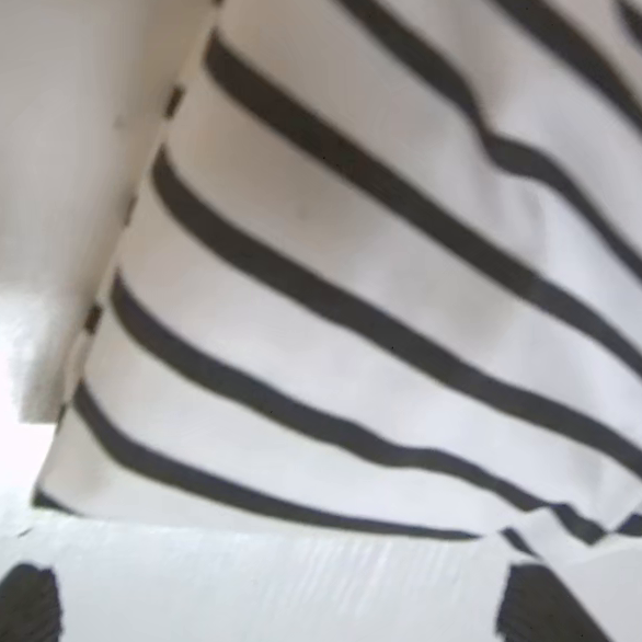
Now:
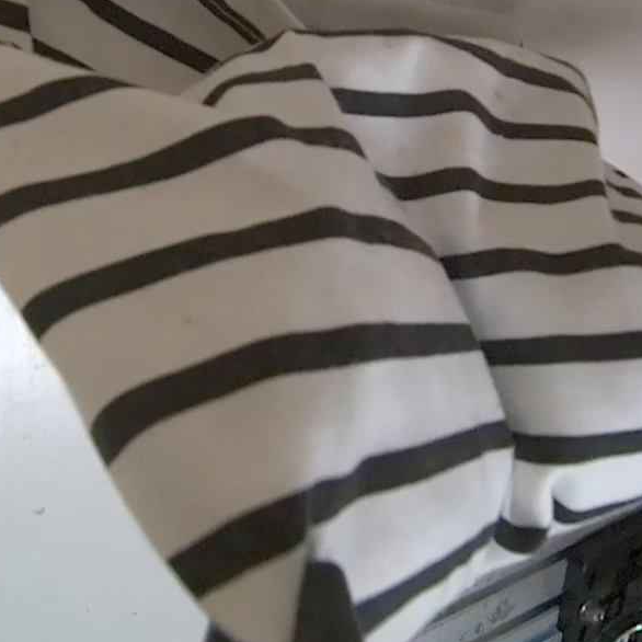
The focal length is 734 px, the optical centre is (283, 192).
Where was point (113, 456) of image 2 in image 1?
moved
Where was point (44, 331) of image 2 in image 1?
moved
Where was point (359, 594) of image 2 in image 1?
moved
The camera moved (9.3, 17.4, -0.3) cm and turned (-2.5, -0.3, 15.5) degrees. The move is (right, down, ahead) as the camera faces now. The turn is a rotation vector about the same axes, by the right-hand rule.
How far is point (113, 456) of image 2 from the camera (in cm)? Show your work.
Same point in image 1: it moved, so can't triangulate
Estimated depth ≈ 8.9 cm
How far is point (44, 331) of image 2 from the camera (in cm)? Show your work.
Same point in image 1: it moved, so can't triangulate
Estimated depth ≈ 9.9 cm
